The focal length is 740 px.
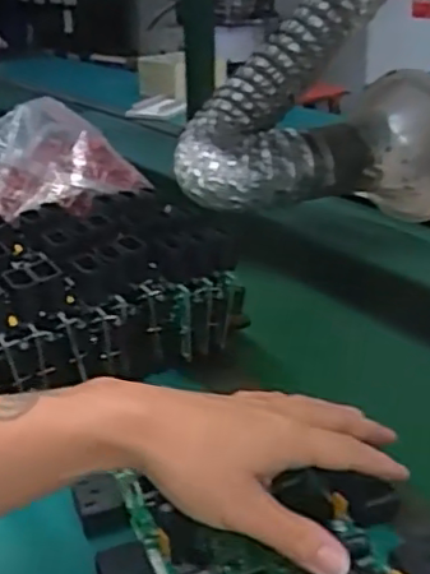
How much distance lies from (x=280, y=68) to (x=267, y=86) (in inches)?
1.07

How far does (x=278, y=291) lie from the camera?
739 mm

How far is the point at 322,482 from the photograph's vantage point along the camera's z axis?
0.468 m

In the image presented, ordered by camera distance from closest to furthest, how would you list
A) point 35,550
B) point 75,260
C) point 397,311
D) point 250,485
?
1. point 250,485
2. point 35,550
3. point 75,260
4. point 397,311

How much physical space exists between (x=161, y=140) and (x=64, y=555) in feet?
3.692

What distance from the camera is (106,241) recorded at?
56.5 centimetres

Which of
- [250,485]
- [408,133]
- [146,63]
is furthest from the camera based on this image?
[146,63]

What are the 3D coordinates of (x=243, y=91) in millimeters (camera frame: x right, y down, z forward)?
(31, -220, 826)

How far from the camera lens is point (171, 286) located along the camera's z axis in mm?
560

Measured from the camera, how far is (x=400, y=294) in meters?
0.736

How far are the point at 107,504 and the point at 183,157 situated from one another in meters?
0.426

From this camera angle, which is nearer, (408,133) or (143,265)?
(143,265)

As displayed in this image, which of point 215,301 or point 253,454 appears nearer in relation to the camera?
point 253,454

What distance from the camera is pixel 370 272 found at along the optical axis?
78.5 cm

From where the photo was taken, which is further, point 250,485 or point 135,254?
point 135,254

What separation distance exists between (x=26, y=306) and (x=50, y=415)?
0.182 meters

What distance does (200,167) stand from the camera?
74.6 centimetres

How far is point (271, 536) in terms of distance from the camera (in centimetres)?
38.3

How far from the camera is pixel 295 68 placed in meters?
0.841

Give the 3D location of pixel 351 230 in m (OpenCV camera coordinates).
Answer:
(0.163, -0.069, 0.893)

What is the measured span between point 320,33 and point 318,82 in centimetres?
5.5

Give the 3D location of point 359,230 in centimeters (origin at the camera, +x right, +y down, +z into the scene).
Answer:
(17.2, -6.8, 89.2)

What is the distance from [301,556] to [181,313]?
0.724ft
